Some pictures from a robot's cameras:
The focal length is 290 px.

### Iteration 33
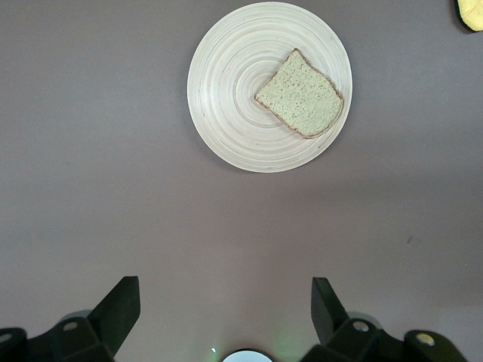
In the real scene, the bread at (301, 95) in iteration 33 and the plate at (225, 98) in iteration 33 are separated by 142 millimetres, point to point.

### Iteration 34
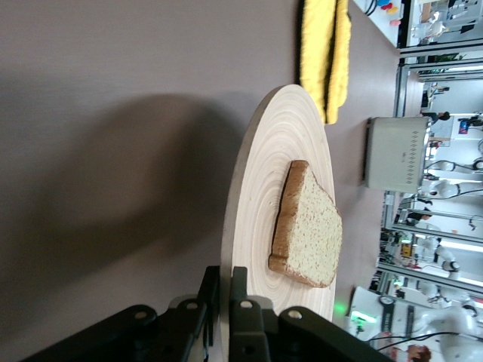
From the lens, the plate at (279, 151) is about 247 millimetres away.
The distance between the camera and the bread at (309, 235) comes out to 286 millimetres.
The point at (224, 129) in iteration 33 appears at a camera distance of 576 millimetres.

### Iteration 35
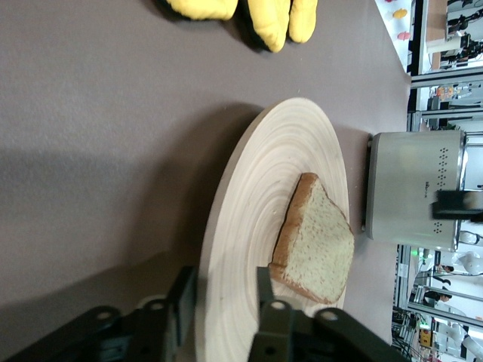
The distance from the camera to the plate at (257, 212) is 241 millimetres.
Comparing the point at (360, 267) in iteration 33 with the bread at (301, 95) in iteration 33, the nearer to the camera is the bread at (301, 95) in iteration 33.
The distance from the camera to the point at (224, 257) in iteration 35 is 189 millimetres.

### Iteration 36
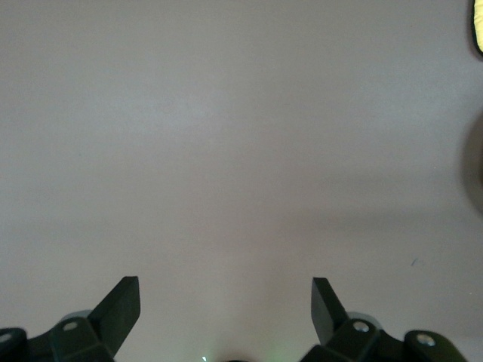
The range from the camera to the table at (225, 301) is 647 millimetres.
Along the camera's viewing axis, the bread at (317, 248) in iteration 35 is 304 millimetres out.
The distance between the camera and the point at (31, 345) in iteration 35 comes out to 92 millimetres.
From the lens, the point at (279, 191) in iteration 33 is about 609 millimetres away.
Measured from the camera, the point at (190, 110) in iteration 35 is 203 millimetres away.
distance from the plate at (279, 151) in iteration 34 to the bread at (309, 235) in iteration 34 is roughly 93 millimetres
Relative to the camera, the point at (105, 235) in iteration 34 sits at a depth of 205 millimetres.
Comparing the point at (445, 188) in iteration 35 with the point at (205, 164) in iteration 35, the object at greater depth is the point at (445, 188) in iteration 35.
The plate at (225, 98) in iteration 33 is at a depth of 566 millimetres.
